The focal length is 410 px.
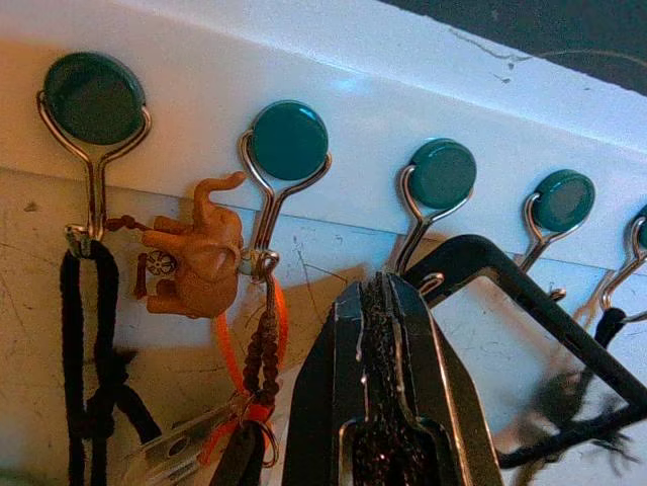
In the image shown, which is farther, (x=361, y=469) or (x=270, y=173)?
(x=270, y=173)

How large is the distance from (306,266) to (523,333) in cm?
8.0

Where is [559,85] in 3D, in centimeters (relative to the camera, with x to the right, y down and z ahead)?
(6.6, -4.4, 11.6)

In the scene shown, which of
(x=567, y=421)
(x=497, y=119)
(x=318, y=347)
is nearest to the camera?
(x=318, y=347)

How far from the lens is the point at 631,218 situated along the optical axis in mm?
138

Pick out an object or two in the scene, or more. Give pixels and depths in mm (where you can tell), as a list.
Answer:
- orange cord [282,312]
- black cord [73,354]
- brown elephant charm [197,254]: 97 mm

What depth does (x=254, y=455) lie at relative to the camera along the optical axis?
95 mm

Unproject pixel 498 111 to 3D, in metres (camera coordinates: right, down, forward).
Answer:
(0.048, -0.036, 0.114)

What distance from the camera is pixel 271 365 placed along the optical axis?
0.354 ft

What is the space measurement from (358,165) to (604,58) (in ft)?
0.252

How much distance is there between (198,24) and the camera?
0.292 ft

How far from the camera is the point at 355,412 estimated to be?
7.0 cm

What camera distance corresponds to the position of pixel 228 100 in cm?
9.7

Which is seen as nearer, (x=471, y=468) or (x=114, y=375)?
(x=471, y=468)

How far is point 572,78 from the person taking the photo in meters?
0.116

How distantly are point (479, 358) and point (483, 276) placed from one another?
0.039 m

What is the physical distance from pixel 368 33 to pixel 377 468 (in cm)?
9.3

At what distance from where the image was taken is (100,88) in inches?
3.39
